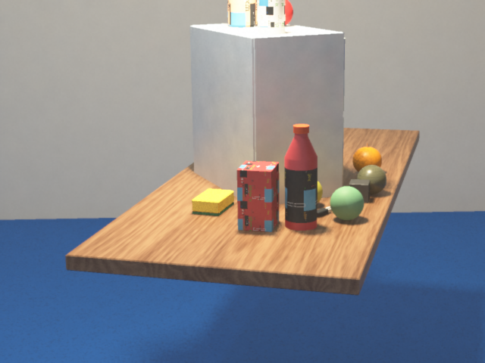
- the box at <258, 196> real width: 0.08 meters
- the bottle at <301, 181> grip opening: 0.06 meters
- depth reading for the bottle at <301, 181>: 1.68 meters
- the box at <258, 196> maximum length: 0.13 meters
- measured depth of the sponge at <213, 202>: 1.79 meters
